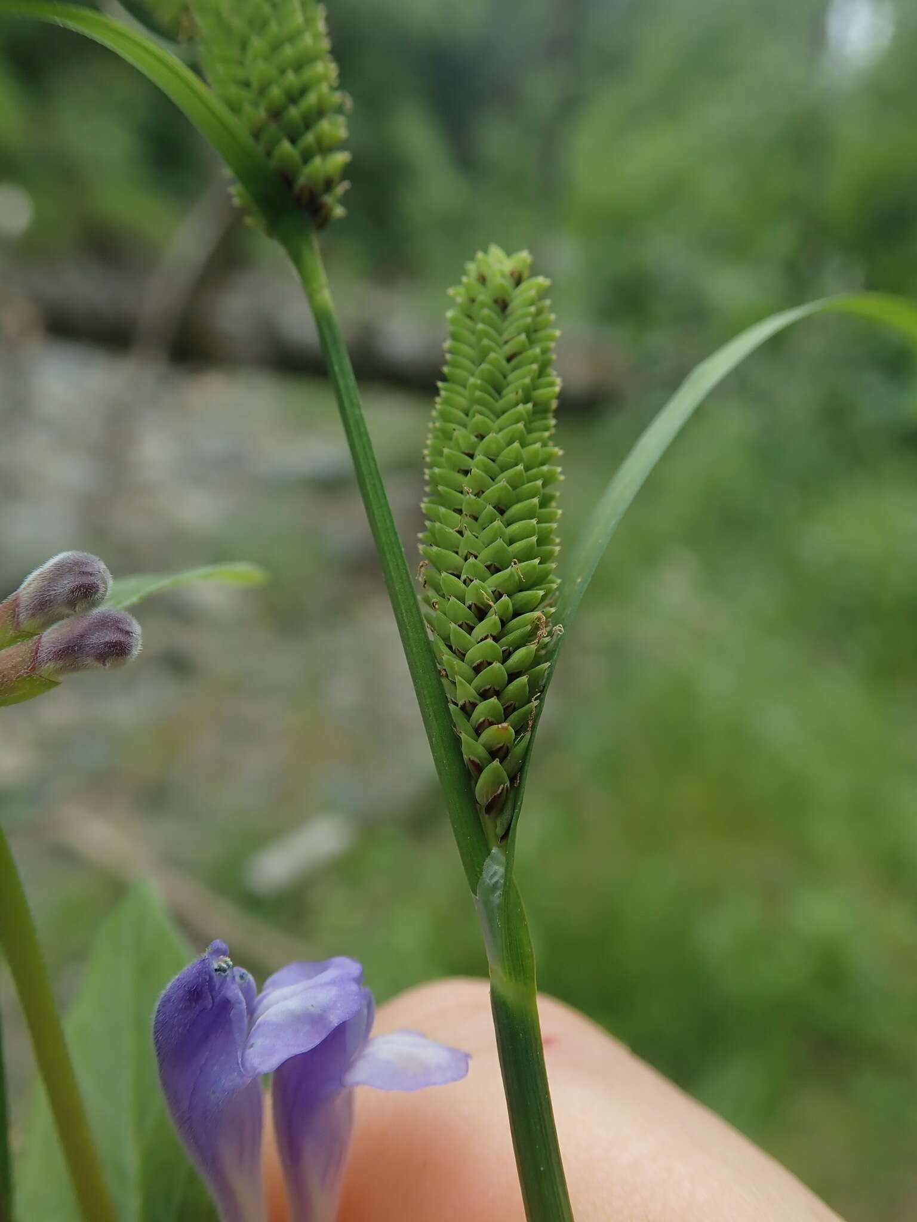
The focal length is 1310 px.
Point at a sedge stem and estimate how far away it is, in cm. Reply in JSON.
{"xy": [390, 554], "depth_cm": 5.7}
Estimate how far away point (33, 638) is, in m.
0.061
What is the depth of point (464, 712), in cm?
5.6
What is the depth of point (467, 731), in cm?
5.6
